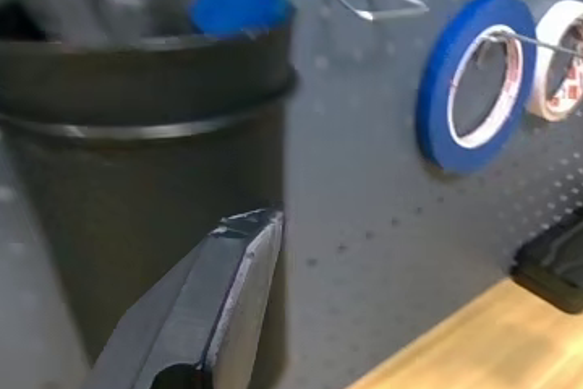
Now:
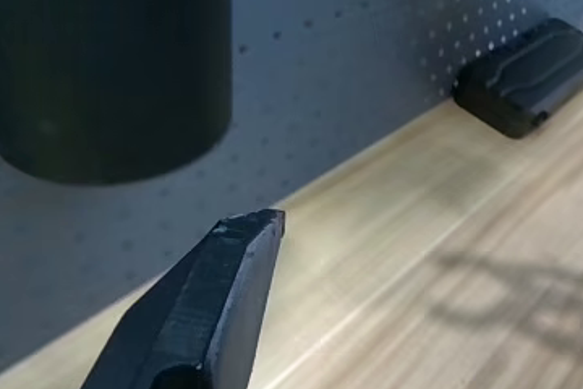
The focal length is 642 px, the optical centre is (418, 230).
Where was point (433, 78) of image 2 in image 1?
[489, 263]
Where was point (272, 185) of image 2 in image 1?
[339, 374]
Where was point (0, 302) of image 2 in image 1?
out of view
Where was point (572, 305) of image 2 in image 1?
out of view
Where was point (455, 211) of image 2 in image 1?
out of view
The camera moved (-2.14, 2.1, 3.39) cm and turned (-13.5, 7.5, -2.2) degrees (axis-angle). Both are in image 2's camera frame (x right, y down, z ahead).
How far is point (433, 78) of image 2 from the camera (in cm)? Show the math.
Same point in image 1: (489, 263)
Lens distortion: small
With the camera's turn undone = (489, 263) rotated by (13.5, -7.5, 2.2) degrees = (406, 112)
Shift in y = 112 - 78 = 34 px
Pixels from centre = 112 - 230 = -118 px
Depth = (focal length * move down - pixels from centre * move ahead) / shift = (642 * 2.1 - (-118) * 3.39) / 34 = (1348.2 - (-400.02)) / 34 = 1748.22 / 34 = 51.4 cm
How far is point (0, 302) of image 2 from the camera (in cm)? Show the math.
Same point in image 1: out of view, so can't triangulate
Depth ~ 26.8 cm
